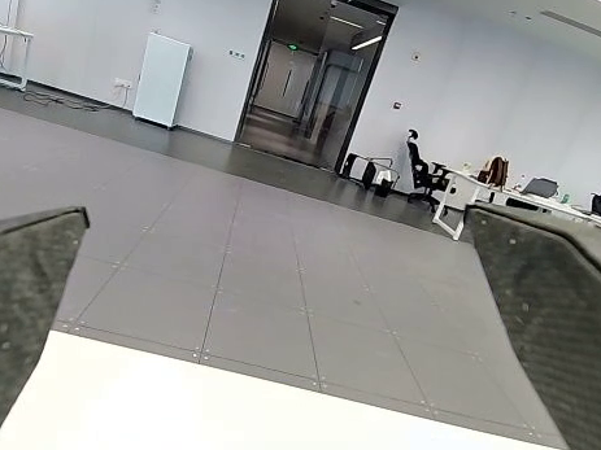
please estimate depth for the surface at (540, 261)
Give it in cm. roughly 7.0cm
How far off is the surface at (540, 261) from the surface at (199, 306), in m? roughly 1.813m
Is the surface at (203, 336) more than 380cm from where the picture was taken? no
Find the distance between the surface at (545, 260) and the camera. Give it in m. roughly 0.069m
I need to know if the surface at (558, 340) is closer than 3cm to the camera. no
